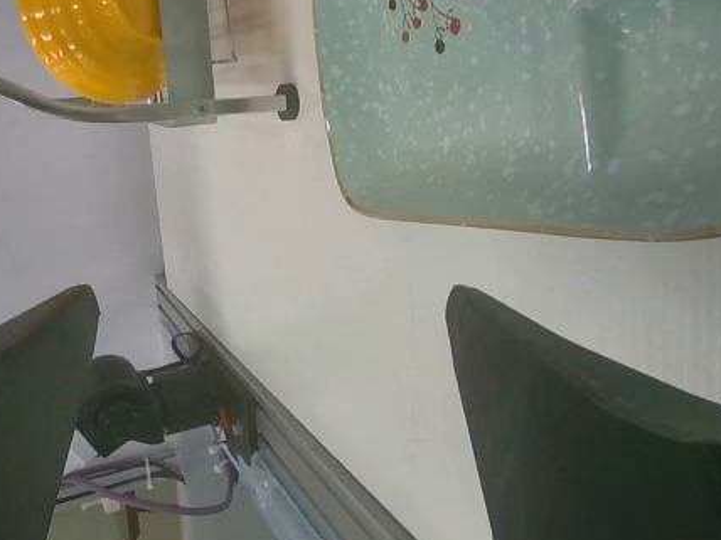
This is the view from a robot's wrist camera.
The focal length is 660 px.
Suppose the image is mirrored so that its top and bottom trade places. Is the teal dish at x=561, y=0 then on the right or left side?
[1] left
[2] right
2
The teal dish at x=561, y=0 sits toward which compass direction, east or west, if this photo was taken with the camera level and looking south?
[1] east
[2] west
2
